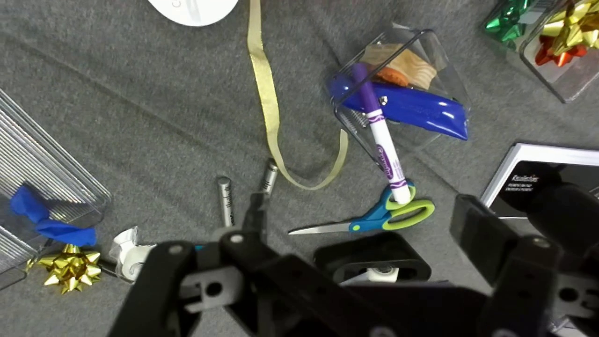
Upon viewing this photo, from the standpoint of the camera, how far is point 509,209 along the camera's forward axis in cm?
51.7

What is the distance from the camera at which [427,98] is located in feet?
1.027

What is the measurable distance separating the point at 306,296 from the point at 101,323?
531mm

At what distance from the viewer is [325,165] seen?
41.6 cm

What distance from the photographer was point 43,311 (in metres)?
0.454

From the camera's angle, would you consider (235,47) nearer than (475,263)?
No

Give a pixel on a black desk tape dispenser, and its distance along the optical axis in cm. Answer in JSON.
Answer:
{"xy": [372, 244], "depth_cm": 50.0}

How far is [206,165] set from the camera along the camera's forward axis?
0.383m

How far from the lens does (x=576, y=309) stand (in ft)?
0.372

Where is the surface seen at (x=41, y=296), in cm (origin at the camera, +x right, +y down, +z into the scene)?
(-33.0, 16.1, 44.0)

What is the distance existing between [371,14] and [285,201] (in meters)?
0.233

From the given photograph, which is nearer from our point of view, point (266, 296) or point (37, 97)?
point (266, 296)

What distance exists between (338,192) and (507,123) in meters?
0.230

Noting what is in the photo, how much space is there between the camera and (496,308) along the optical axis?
7.6 cm

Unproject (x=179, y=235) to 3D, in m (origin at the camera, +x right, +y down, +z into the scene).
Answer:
(-0.150, 0.081, 0.430)

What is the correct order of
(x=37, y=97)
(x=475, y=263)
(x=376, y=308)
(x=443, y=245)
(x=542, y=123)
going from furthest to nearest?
(x=443, y=245)
(x=542, y=123)
(x=37, y=97)
(x=475, y=263)
(x=376, y=308)

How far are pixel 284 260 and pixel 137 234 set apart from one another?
37.7 centimetres

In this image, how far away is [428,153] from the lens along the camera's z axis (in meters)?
0.437
